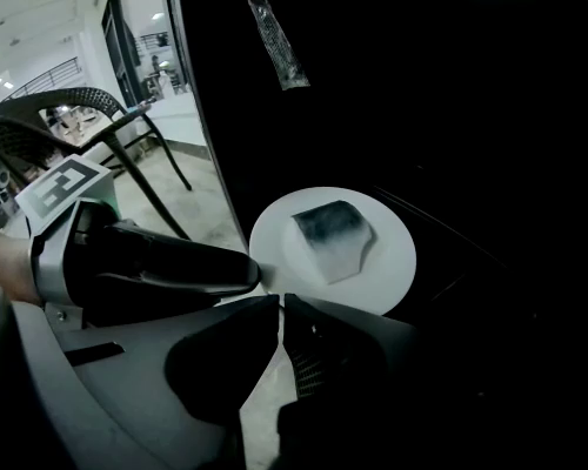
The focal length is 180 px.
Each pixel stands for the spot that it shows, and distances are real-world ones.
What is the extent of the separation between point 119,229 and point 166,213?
37.7 cm

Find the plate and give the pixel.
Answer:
(392, 262)

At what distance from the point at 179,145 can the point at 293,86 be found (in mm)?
1185

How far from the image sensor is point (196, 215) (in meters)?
0.602

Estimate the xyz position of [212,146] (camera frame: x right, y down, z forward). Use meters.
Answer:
(-0.069, -0.073, 0.129)

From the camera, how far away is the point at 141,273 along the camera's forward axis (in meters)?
0.080

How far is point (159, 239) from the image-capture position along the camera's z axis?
0.295 ft

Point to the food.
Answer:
(334,237)

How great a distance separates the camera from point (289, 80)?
99mm

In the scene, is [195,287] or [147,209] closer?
[195,287]

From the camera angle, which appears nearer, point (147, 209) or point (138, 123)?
point (147, 209)

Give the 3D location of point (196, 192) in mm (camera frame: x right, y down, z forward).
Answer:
(-424, -179, 699)

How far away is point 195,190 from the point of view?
2.320 feet

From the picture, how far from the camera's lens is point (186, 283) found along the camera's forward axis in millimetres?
94

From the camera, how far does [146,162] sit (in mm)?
1018

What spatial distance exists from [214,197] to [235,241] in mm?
264

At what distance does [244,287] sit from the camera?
0.116 m

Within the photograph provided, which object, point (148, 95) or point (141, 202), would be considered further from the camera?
point (148, 95)

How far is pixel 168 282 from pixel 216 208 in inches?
23.03
